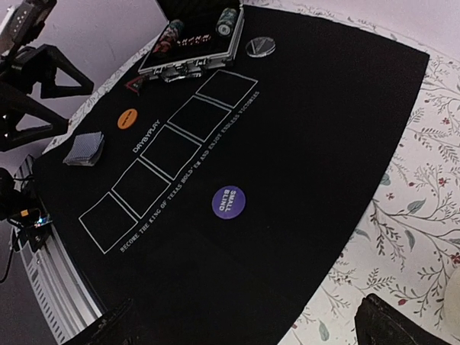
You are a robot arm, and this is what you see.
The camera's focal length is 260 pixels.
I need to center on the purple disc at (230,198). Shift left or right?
left
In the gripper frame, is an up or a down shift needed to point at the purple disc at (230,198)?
down
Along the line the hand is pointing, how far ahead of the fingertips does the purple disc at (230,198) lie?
24.4 centimetres
